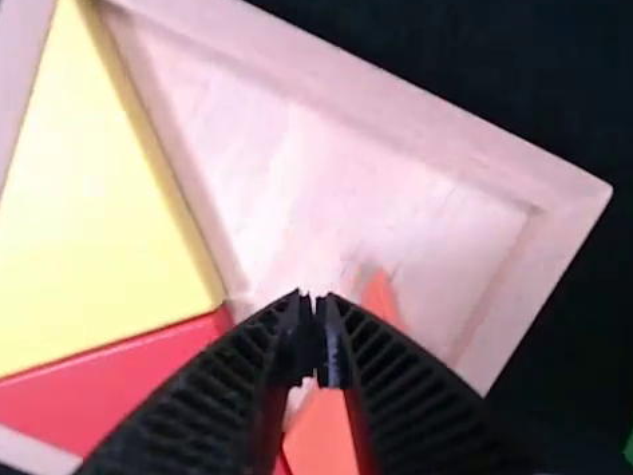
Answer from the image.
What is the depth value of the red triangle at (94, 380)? 14.1 cm
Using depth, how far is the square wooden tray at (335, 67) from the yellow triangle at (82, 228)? 6.4 cm
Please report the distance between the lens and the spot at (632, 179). 12.7 cm
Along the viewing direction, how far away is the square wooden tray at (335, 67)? 12.3 cm
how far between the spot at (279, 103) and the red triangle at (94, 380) 7.5 cm
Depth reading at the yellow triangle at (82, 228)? 13.5 cm
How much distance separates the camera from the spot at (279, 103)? 12.6 cm
